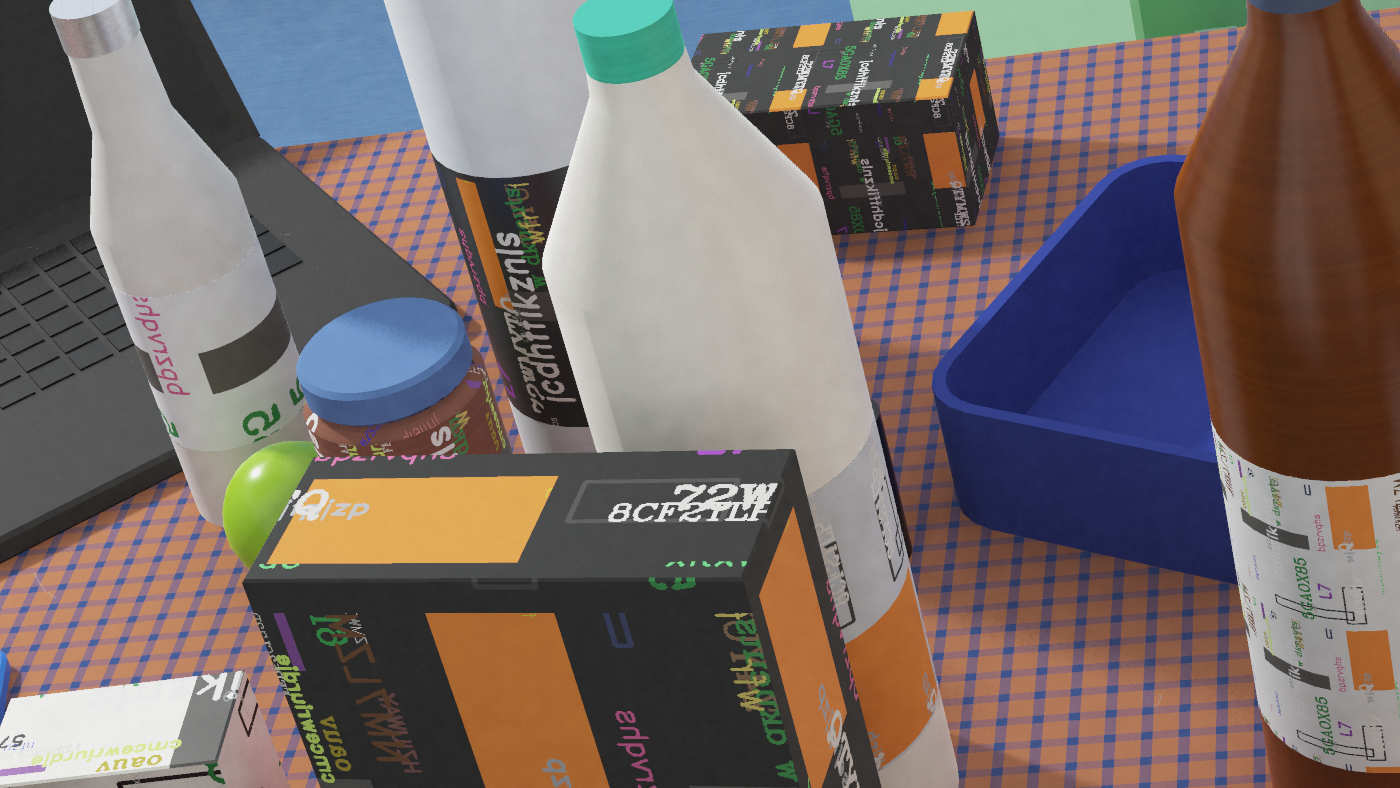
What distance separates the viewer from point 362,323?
4.009ft

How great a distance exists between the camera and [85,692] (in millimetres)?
1157

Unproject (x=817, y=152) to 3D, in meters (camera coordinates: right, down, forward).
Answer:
(0.050, -0.102, 1.409)

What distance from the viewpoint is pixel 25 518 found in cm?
137.1

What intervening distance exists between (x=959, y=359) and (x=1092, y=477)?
79mm

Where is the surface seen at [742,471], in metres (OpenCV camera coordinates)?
(0.012, 0.022, 0.952)

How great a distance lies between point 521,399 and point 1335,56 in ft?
1.51

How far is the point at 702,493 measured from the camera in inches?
37.32

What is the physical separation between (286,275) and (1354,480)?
645 mm

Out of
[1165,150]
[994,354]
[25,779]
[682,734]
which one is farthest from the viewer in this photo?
[1165,150]

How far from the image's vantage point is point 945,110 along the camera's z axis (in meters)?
1.38

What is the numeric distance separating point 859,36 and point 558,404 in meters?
0.25

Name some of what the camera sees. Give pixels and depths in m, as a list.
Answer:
- box [869, 113]: 1.391 m

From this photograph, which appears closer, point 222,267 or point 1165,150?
point 222,267

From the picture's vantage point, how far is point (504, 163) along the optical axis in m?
1.22

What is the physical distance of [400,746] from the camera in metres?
0.99

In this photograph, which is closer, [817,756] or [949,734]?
[817,756]

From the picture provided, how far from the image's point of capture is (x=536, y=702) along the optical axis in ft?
3.15
